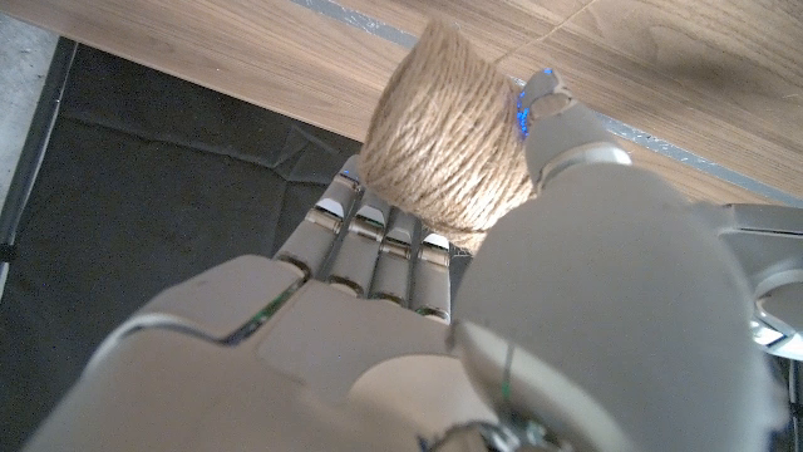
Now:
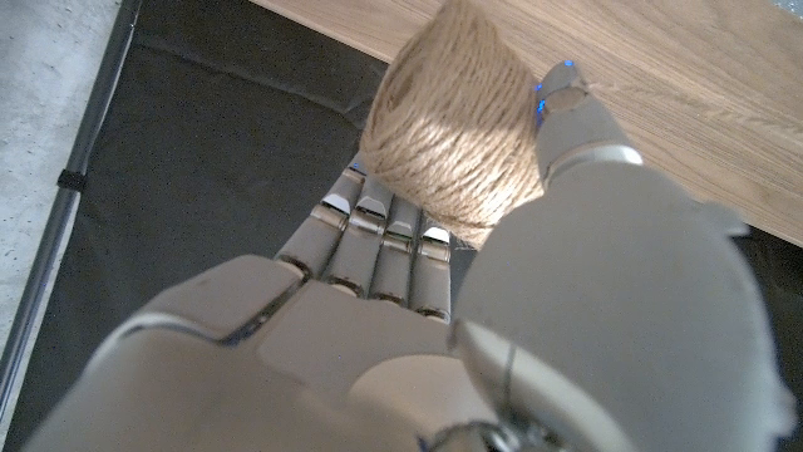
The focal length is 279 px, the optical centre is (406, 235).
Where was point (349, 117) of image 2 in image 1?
[278, 170]
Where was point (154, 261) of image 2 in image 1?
[94, 320]
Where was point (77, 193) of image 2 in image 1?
[4, 264]
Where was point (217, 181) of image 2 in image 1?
[155, 238]
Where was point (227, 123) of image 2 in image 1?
[162, 185]
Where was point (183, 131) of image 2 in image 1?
[118, 195]
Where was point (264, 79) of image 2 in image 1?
[195, 143]
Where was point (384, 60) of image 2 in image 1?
[305, 122]
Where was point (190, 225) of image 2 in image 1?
[129, 281]
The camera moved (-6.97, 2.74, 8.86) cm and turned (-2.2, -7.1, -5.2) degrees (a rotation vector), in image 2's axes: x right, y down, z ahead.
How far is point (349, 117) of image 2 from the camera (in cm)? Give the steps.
In image 1: (278, 170)
Lens distortion: small, but non-square pixels can throw off triangulation
Depth ≈ 44.5 cm
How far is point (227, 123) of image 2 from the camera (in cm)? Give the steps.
In image 1: (162, 185)
Lens distortion: small, but non-square pixels can throw off triangulation
Depth ≈ 43.9 cm
